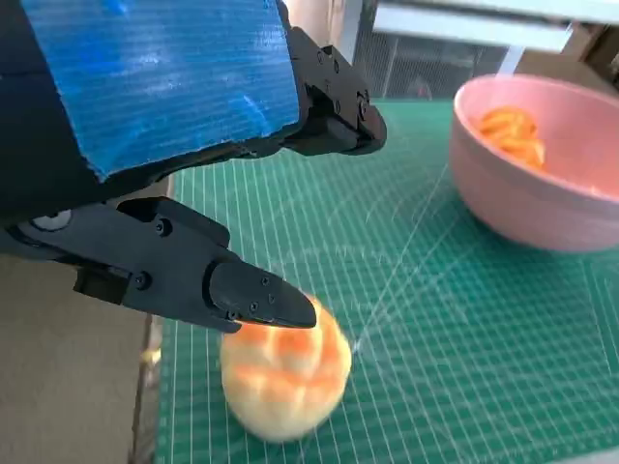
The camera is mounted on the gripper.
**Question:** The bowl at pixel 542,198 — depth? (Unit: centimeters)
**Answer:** Around 24.4 centimeters.

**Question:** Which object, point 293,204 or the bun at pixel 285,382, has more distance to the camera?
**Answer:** Point 293,204, it's more distant.

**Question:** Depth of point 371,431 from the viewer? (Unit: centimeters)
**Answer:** About 21.5 centimeters from the camera.

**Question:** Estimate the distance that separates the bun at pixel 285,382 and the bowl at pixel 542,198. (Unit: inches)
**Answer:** About 7.8 inches apart.

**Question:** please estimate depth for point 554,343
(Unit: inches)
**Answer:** The depth is 10.7 inches.

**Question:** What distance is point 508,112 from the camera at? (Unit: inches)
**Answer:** 13.5 inches.

